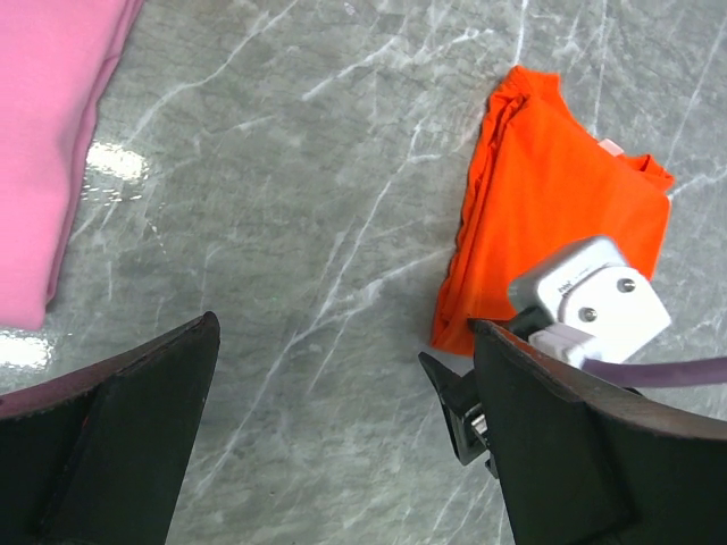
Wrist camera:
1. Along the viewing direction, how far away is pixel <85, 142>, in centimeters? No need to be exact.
It's about 21 cm away.
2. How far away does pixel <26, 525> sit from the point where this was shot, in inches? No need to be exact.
Depth: 3 in.
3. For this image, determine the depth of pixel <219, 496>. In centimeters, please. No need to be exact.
27 cm or so.
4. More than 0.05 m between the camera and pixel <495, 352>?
yes
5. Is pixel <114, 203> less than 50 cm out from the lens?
yes
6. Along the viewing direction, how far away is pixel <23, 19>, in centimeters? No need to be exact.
Depth: 18 cm.
